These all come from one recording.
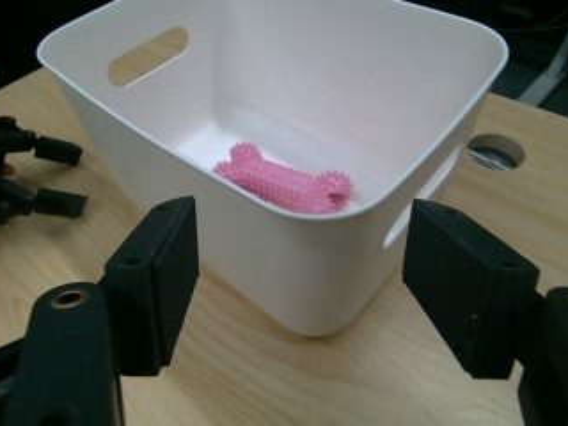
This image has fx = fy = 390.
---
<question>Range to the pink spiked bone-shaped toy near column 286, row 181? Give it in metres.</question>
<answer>0.311 m.</answer>
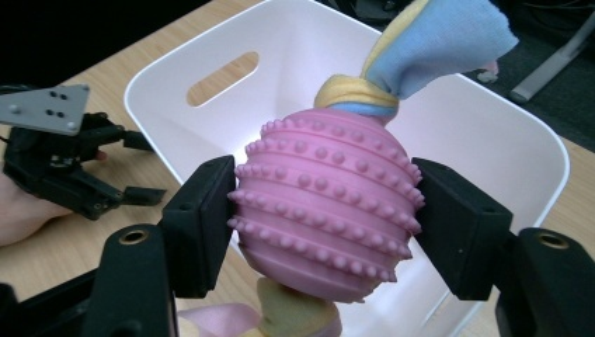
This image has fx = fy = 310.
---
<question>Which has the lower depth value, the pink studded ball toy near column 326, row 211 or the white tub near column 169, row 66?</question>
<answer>The pink studded ball toy.</answer>
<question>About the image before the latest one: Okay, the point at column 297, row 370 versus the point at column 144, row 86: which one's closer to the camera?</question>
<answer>The point at column 297, row 370.</answer>
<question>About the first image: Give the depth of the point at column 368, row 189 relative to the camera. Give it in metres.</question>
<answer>0.339 m.</answer>
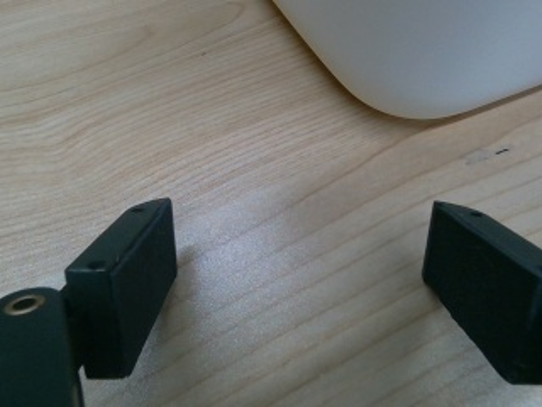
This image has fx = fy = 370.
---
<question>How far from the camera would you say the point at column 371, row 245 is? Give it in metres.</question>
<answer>0.111 m.</answer>
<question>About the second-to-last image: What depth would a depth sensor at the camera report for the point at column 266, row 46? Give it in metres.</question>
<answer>0.298 m.</answer>
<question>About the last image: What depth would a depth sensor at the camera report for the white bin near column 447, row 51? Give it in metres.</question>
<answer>0.101 m.</answer>
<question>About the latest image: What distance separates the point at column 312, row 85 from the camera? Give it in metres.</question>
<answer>0.141 m.</answer>
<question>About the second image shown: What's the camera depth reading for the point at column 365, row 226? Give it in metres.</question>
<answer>0.072 m.</answer>
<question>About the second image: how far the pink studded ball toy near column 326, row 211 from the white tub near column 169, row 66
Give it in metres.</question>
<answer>0.224 m.</answer>
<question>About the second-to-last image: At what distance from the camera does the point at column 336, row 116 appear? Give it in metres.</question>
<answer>0.081 m.</answer>
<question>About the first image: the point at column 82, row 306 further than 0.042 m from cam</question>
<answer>Yes.</answer>
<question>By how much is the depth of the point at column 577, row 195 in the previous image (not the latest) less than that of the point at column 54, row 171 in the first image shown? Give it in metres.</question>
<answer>0.072 m.</answer>
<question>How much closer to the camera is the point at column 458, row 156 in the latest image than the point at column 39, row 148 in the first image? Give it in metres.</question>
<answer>0.236 m.</answer>
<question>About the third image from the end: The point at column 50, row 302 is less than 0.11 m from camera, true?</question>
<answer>Yes.</answer>
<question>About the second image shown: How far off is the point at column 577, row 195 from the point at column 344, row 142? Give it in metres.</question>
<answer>0.367 m.</answer>
